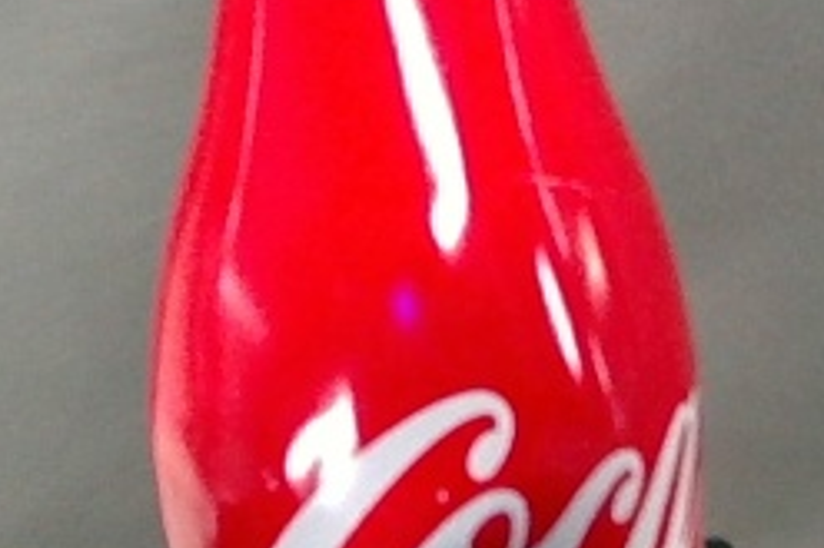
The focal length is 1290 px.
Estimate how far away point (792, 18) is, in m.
0.249
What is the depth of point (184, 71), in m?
0.237
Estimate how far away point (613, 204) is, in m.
0.105
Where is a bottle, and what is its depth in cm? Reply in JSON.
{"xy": [433, 466], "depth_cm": 9.7}
